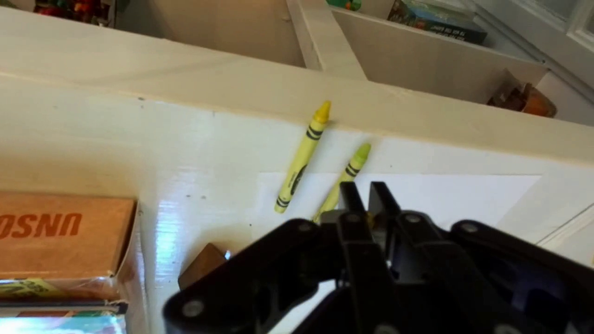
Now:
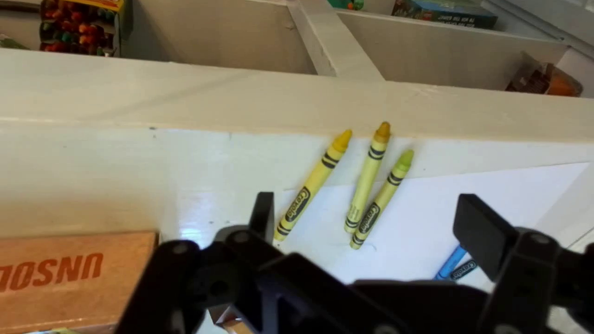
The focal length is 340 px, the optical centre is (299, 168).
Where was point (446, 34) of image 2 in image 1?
[435, 43]
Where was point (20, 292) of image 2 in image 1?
[0, 242]
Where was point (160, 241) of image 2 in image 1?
[140, 208]
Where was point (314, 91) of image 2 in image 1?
[298, 82]
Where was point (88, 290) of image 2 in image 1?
[65, 246]
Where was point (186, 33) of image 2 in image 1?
[182, 12]
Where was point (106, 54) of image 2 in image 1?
[101, 24]
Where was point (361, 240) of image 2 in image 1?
hidden
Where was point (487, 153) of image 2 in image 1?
[450, 157]
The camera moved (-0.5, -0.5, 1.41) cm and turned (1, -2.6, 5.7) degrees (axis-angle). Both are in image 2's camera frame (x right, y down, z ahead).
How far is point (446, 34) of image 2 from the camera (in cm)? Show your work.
Same point in image 1: (435, 43)
Lens distortion: small
Corrected for the turn = (435, 43) rotated by (-1, 2.6, -5.7) degrees = (439, 34)
Disparity in x = 439 - 446 = -7 px, too small to triangulate
Estimated depth: about 58.7 cm
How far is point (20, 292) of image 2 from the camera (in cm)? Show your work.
Same point in image 1: (0, 242)
Lens distortion: small
Corrected for the turn = (0, 242) rotated by (-1, 2.6, -5.7) degrees = (34, 273)
Disparity in y = 273 - 292 = -19 px
Pixels from centre = 273 - 168 = 105 px
Depth = (focal length * move down - pixels from centre * move ahead) / disparity = (340 * (-0.5) - 105 * 1.41) / (-19) = (-170 - 148.05) / (-19) = -318.05 / (-19) = 16.7 cm
